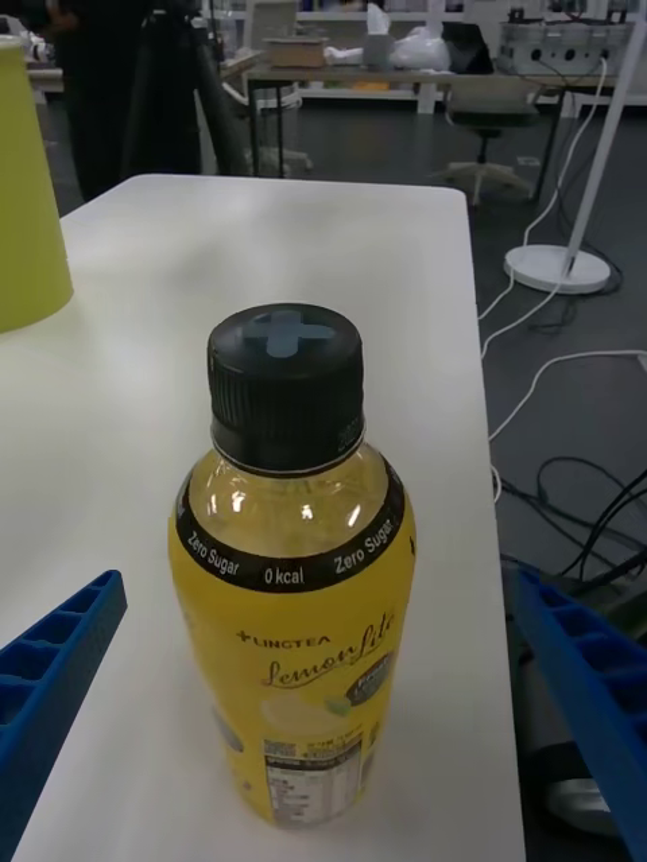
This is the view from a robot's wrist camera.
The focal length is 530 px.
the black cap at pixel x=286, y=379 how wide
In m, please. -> roughly 0.029 meters
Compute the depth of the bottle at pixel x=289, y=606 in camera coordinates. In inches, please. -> The bottle at pixel x=289, y=606 sits about 4.3 inches away.
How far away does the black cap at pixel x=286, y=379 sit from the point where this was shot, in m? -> The black cap at pixel x=286, y=379 sits about 0.091 meters away.
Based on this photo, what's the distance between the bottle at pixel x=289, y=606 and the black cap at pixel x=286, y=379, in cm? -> I get 4.8 centimeters.
